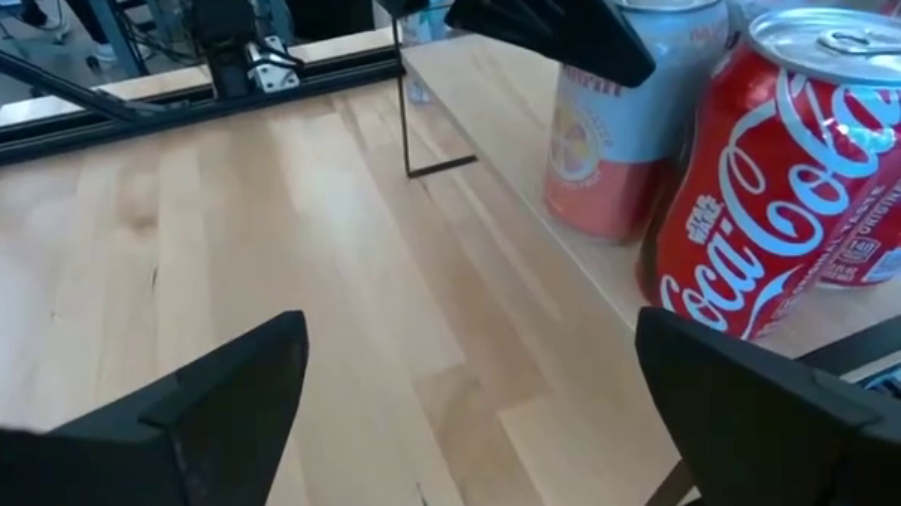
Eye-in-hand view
Trimming the image upward from its lower edge, which of the can @ [865, 266] or the canned beverage @ [797, 150] is the last to be trimmed off?
Options: the canned beverage | the can
Answer: the canned beverage
If this image were a map with north pointing down, which of the can @ [865, 266] or the canned beverage @ [797, 150] would lie further north?
Options: the can | the canned beverage
Answer: the can
Because of the canned beverage @ [797, 150], which side of the frame is the safe lane, right or left?
Options: left | right
Answer: left
After a horizontal flip (left swapped with right), which half of the image would the can @ [865, 266] be in, right or left?
Options: left | right
Answer: left
